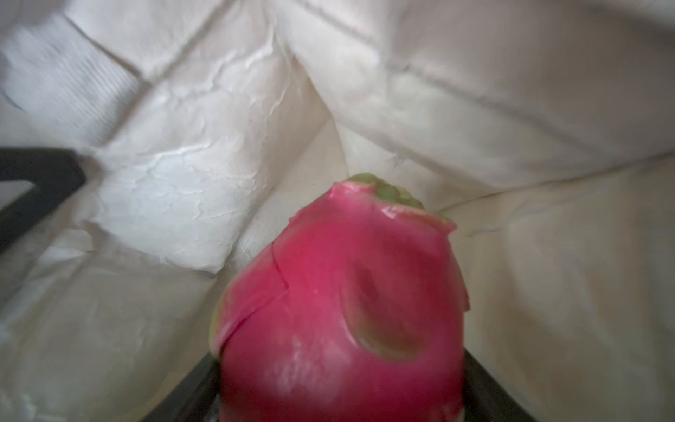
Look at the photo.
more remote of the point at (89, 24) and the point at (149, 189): the point at (149, 189)
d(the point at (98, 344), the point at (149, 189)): 85 mm
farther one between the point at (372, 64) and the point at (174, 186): the point at (174, 186)
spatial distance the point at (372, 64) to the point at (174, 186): 126 mm
